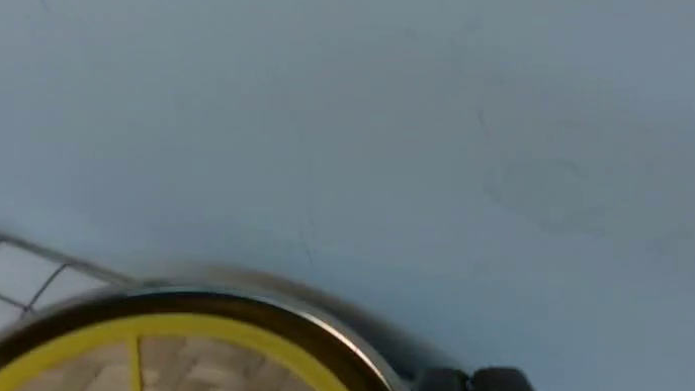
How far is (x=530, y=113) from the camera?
347 millimetres

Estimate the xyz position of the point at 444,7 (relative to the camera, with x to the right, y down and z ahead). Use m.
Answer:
(0.035, -0.068, 0.328)

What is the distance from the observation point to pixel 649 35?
0.985 feet

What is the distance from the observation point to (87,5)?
410 millimetres

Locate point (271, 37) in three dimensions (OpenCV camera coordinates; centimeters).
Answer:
(-3.0, -6.4, 37.6)

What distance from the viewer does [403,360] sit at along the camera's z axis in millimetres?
529

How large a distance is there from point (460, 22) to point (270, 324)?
0.722ft

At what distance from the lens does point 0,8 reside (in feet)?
1.434

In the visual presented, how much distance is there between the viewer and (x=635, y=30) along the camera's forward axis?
30.1cm

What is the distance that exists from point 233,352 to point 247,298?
0.098 ft

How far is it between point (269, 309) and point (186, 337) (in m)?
0.044

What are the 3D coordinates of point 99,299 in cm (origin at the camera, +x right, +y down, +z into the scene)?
(-12.9, 5.5, 49.8)

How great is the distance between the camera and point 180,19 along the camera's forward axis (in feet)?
1.288

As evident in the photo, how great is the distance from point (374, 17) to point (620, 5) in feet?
0.307

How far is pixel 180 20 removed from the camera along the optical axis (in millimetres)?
393

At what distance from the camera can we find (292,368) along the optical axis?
1.550 ft
